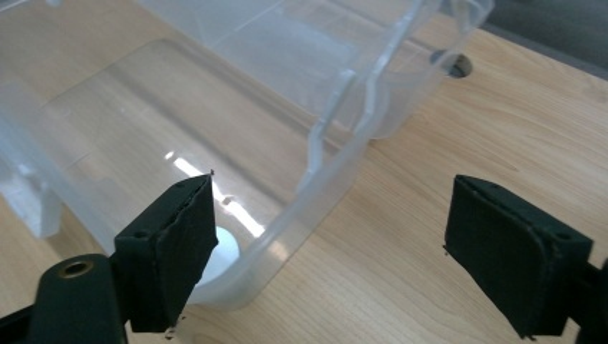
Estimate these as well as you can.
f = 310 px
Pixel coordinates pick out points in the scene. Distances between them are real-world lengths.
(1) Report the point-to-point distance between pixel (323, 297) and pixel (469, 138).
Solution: About 0.21m, straight-line.
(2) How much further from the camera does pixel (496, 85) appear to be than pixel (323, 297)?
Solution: Depth difference is 0.12m.
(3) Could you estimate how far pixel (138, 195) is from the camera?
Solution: About 0.27m from the camera.
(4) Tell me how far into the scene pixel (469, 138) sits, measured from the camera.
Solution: Close to 0.31m.
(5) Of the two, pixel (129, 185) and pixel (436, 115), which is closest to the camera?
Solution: Pixel (129, 185).
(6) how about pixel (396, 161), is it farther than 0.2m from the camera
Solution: yes
